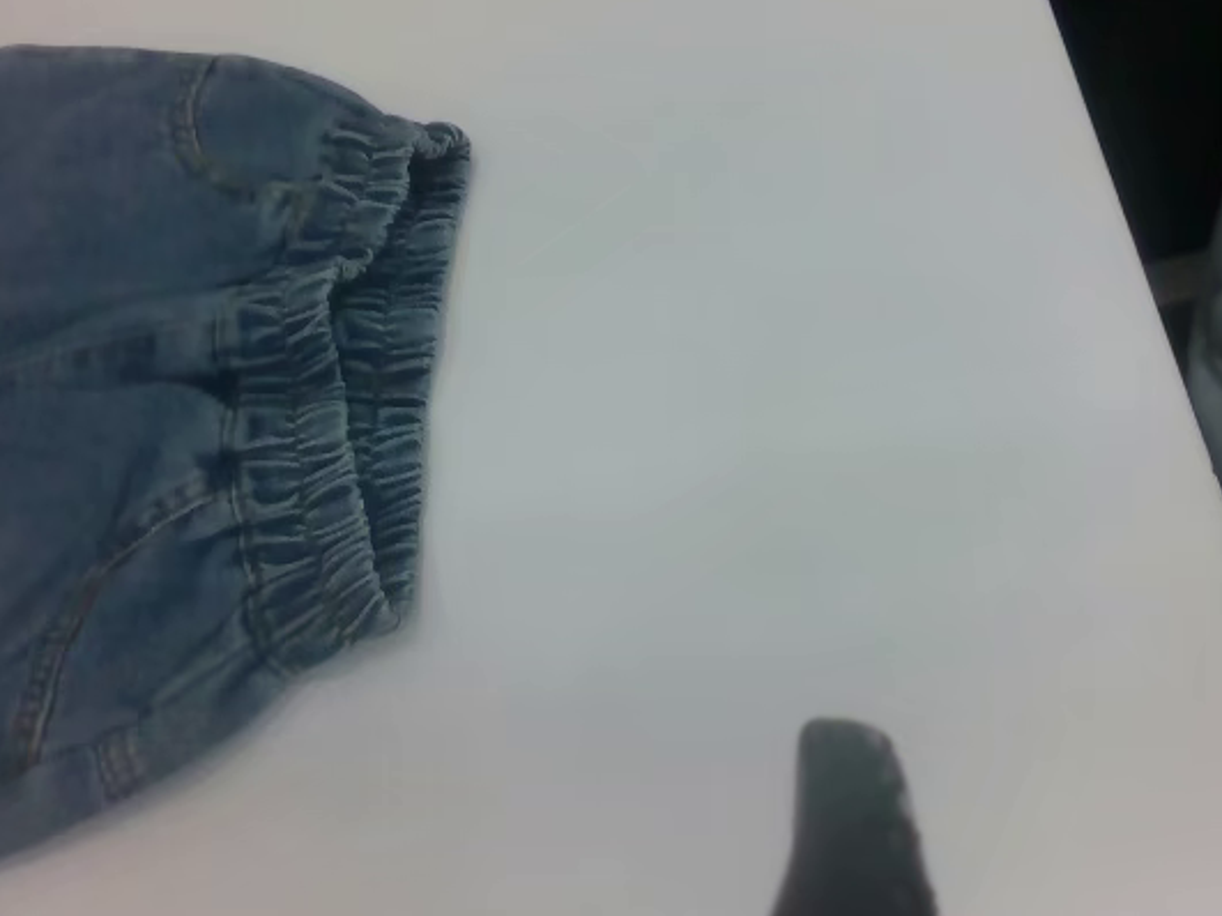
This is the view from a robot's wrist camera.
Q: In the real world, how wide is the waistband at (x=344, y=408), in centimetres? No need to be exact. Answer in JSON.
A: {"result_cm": 7}
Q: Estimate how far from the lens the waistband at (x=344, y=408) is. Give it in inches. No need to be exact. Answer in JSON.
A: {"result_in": 19}
